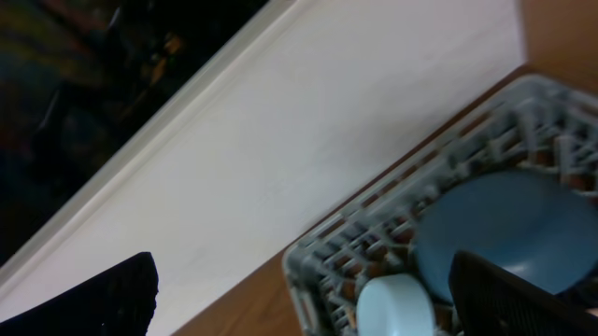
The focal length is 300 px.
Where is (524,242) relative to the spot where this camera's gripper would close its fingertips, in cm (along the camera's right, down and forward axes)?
(22.7, 4.0, 20.3)

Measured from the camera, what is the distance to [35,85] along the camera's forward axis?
1.65 metres

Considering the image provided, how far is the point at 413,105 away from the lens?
539mm

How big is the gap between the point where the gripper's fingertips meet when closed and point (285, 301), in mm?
557

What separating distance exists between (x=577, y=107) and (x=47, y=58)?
7.001 feet

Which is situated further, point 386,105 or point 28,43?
point 28,43

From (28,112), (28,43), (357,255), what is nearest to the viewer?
(357,255)

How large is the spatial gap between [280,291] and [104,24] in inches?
64.85

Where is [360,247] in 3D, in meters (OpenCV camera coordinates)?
(0.115, 0.146, 0.544)

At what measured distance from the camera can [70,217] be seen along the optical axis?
0.48 m

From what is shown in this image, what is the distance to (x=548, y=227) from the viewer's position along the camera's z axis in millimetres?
295

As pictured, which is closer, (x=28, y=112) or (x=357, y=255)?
(x=357, y=255)

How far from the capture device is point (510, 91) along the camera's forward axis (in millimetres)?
461

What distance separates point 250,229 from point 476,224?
1.298ft

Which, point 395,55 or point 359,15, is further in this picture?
point 395,55

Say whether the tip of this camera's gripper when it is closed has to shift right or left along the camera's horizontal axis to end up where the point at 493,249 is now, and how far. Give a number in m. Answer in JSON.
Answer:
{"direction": "right", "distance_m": 0.204}

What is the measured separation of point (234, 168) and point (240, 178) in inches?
1.01

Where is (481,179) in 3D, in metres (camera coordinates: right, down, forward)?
(0.229, 0.016, 0.373)

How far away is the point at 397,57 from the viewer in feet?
1.55

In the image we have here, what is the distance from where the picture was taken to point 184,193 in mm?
501

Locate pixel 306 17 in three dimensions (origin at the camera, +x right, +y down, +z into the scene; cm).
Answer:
(1.3, -19.9, 40.1)

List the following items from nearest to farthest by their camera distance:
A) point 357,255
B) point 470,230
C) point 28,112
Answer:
point 470,230, point 357,255, point 28,112

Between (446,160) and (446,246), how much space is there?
0.568 ft

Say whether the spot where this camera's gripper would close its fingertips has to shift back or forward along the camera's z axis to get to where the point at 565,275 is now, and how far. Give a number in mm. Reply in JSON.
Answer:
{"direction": "forward", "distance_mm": 193}

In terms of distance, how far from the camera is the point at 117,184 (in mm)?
464

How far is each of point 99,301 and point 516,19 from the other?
0.66 m

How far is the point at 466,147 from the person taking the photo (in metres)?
0.48
